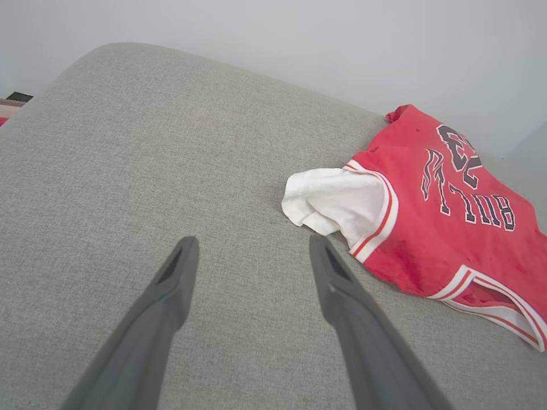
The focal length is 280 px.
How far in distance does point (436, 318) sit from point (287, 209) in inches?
7.28

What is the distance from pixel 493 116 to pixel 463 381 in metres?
0.69

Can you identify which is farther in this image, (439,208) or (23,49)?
(23,49)

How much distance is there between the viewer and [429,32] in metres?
0.58

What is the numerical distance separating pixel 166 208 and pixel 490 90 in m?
0.77

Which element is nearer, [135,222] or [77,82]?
[135,222]

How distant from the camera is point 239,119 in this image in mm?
374

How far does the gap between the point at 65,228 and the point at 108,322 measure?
0.09 m

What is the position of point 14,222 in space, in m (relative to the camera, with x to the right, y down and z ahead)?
(-0.225, 0.015, 0.225)

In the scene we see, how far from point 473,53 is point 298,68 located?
14.41 inches

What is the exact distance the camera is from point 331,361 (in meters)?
0.23

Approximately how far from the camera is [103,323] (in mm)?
204

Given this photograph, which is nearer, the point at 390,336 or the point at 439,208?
the point at 390,336

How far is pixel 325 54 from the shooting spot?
2.043 ft

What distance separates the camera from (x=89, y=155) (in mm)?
283

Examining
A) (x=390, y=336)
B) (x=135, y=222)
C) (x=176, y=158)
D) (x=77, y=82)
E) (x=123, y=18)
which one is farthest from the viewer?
(x=123, y=18)

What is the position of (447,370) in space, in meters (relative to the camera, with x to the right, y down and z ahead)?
(0.163, 0.155, 0.256)

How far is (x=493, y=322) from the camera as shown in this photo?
0.29 meters

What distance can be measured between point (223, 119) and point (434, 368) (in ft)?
1.17

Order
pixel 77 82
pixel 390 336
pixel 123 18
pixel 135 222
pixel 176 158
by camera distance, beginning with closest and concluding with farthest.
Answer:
pixel 390 336 → pixel 135 222 → pixel 176 158 → pixel 77 82 → pixel 123 18

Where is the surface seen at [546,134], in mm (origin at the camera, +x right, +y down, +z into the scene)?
(757, -196, 786)

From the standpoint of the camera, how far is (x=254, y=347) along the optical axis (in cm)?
22.5

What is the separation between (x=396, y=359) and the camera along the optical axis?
0.192ft
